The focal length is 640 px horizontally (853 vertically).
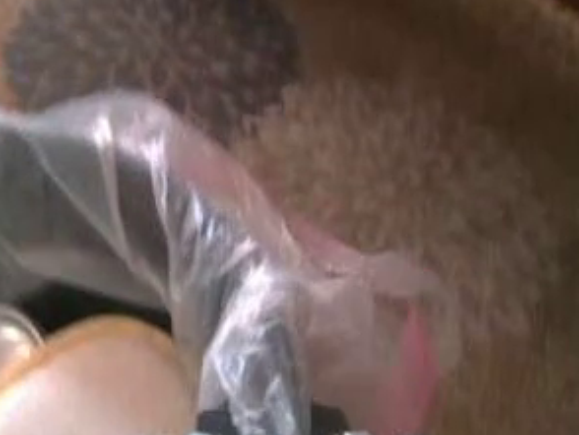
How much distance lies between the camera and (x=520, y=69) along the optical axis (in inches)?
34.69

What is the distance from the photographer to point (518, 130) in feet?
2.60

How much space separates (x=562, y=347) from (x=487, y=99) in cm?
29.7

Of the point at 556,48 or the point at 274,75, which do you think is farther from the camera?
the point at 556,48

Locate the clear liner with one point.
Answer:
[219,248]

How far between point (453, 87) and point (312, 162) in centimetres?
23.3

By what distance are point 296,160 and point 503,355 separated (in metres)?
0.26

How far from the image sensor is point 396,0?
94.8 cm

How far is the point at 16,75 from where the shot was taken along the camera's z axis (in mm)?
727

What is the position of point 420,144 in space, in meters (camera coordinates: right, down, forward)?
(0.148, -0.063, 0.753)

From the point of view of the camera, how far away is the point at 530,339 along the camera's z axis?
60.2cm

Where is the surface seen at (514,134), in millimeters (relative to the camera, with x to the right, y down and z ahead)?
(265, -74, 789)

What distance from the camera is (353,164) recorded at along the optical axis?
0.71 m

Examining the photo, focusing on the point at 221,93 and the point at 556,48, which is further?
the point at 556,48

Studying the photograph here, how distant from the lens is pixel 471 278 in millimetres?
640

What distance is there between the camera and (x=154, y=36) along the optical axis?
814 millimetres

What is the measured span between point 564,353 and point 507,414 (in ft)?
0.29
